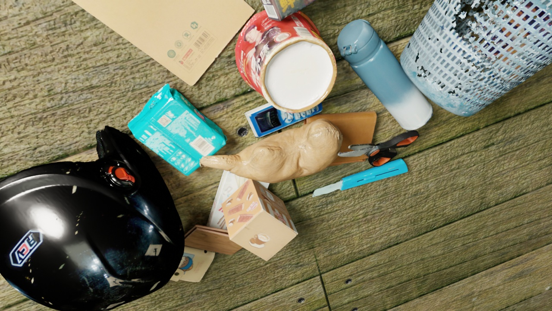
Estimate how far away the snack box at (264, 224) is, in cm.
68.6
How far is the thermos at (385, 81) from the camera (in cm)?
65.3
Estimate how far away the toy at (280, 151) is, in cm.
63.2
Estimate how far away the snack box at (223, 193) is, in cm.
73.1
